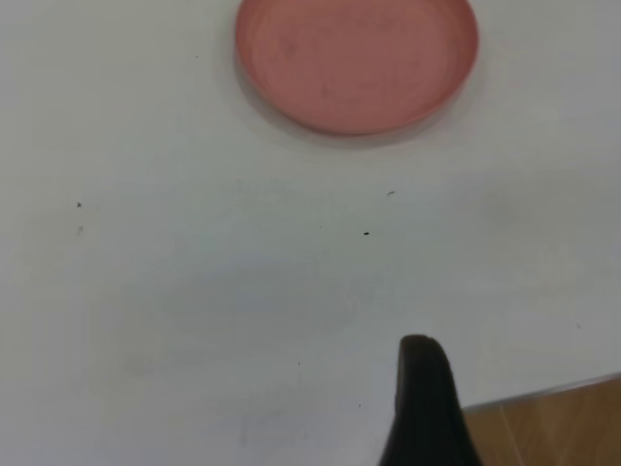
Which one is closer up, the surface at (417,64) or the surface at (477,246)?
Pretty sure it's the surface at (477,246).
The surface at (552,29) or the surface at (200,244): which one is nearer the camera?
The surface at (200,244) is closer to the camera.
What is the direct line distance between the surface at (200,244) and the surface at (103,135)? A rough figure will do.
It comes to 124 millimetres.
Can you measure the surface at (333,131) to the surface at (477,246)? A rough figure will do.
Estimated: 140 millimetres.
